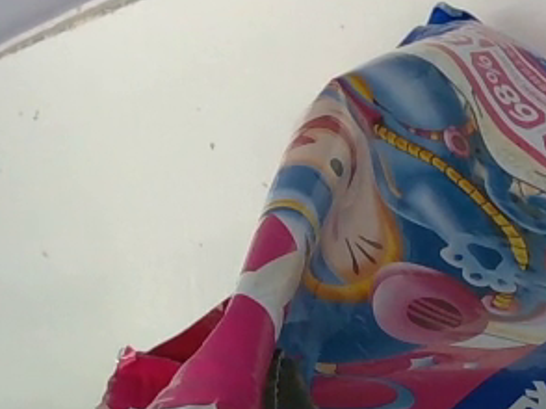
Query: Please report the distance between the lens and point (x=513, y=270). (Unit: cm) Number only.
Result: 24.8
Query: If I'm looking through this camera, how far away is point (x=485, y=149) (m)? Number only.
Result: 0.294
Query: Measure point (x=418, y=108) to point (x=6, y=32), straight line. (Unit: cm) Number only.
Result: 56.6
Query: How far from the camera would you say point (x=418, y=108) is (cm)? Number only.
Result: 28.2
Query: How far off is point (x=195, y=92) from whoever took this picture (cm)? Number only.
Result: 59.0
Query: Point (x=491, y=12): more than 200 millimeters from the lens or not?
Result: Yes.
